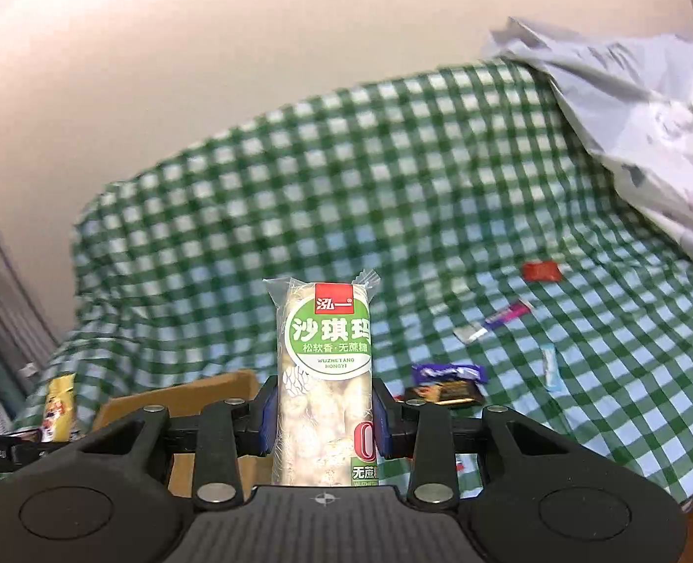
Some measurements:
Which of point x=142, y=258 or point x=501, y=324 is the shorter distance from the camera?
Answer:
Point x=501, y=324 is closer to the camera.
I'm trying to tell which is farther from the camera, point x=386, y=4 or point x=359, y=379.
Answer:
Point x=386, y=4.
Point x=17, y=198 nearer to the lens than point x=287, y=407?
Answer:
No
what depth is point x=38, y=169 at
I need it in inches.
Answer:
Somewhere near 28.4 inches.
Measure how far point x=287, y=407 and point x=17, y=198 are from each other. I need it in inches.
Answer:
46.2 inches or so.
